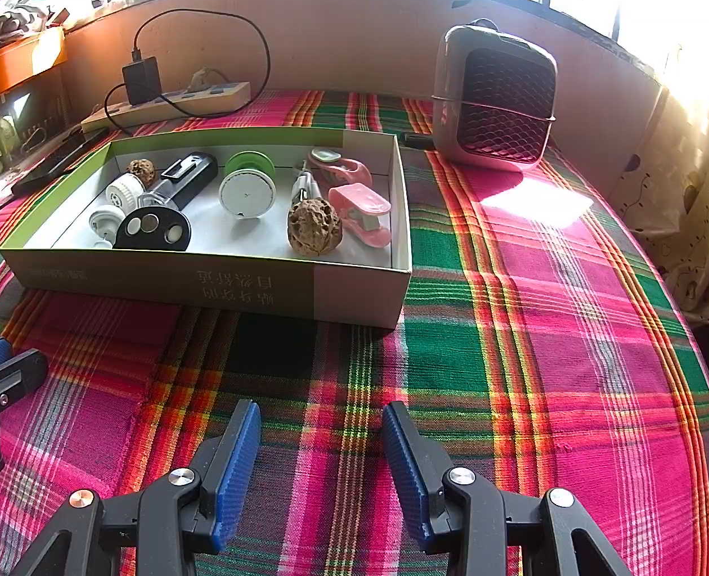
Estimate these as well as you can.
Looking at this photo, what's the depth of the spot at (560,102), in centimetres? 42.9
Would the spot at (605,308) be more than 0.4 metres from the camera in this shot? No
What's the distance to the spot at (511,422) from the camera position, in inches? 5.0
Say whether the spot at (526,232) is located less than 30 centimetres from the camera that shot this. Yes
